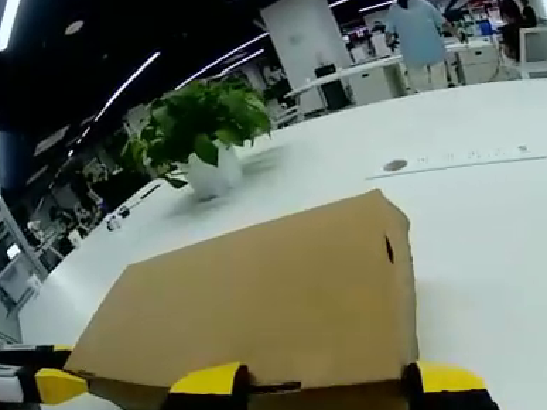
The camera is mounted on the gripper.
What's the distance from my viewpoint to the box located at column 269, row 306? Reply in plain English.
The camera is 149 millimetres from the box located at column 269, row 306.
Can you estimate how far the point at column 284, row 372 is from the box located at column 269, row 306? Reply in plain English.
Estimated: 44 millimetres.
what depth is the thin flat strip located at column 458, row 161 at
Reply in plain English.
The thin flat strip located at column 458, row 161 sits about 377 millimetres away.
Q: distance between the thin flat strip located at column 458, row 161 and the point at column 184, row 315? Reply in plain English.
I get 409 millimetres.
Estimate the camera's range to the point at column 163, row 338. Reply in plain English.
About 168 millimetres.
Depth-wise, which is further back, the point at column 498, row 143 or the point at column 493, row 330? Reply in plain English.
The point at column 498, row 143 is the farther one.
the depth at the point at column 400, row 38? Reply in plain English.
2152 millimetres from the camera.
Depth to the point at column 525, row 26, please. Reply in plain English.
1338 millimetres or so.
